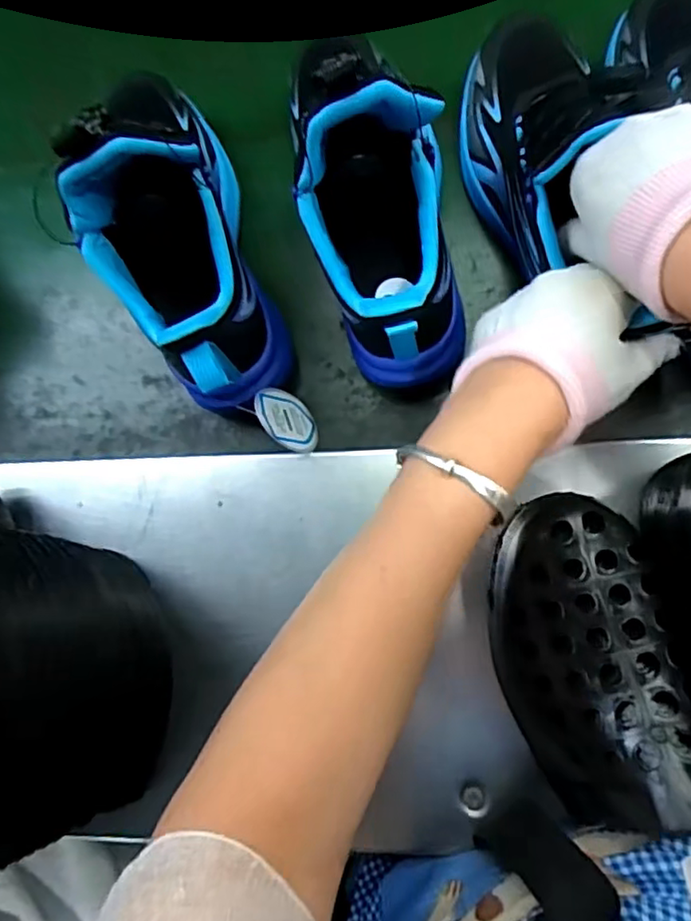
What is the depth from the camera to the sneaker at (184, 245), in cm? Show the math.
Edges: (96, 103), (249, 412)
Real span across the line of sight ≈ 20.7 cm
Span in pixels = sqrt((249 - 96)^2 + (412 - 103)^2) = 345 px
Focal length ≈ 620 px
Distance from the camera = focal length * real span / span in pixels = 620 * 20.7 / 345 = 37.2 cm
